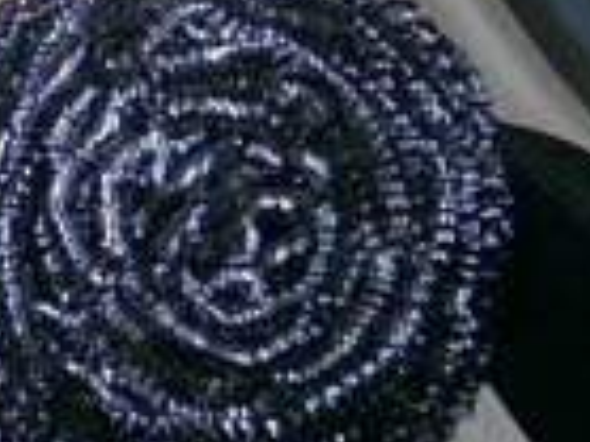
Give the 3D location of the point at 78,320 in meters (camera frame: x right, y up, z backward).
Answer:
(-0.016, -0.007, -0.067)

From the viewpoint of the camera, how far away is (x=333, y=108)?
7.0cm

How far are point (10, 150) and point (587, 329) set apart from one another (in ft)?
0.153

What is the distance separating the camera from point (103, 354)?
6.7cm

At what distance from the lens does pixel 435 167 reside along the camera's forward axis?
73mm

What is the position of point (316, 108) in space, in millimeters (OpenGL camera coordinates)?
(1, 8, -69)

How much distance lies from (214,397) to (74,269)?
1.4 centimetres

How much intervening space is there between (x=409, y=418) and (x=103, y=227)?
28 mm

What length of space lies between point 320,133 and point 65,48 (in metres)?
0.020

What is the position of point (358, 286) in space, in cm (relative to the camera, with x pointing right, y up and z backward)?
(0.4, -0.5, -7.1)

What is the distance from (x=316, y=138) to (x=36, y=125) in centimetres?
2.1

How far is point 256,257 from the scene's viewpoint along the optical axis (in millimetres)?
68

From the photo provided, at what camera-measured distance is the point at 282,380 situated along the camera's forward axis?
7.1 centimetres

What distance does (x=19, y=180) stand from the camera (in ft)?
0.218

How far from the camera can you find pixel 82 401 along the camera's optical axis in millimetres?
68

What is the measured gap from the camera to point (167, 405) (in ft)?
0.226

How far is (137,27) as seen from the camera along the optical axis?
2.65 inches
